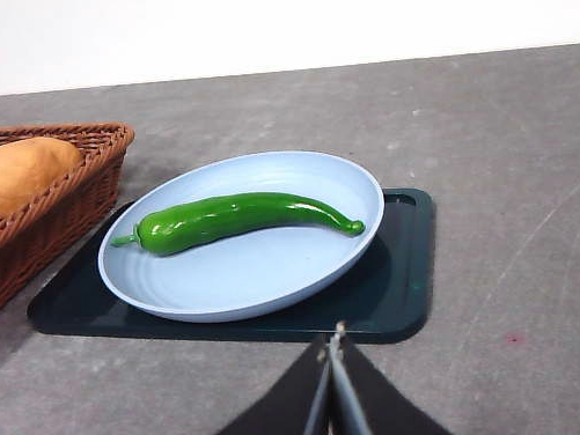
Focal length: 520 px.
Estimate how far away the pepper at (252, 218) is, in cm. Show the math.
Real size ≈ 14.2 cm
Opposite edges: (133, 231), (336, 210)
Apparent size = sqrt((336 - 133)^2 + (231 - 210)^2) = 204 px
Distance = focal length * real size / apparent size = 520 * 14.2 / 204 = 36.2 cm
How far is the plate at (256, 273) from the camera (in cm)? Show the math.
Real size ≈ 18.6 cm
Opposite edges: (105, 283), (381, 191)
Apparent size = sqrt((381 - 105)^2 + (283 - 191)^2) = 291 px
Distance = focal length * real size / apparent size = 520 * 18.6 / 291 = 33.2 cm
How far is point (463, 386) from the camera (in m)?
0.258
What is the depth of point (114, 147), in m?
0.427
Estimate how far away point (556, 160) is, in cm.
42.5
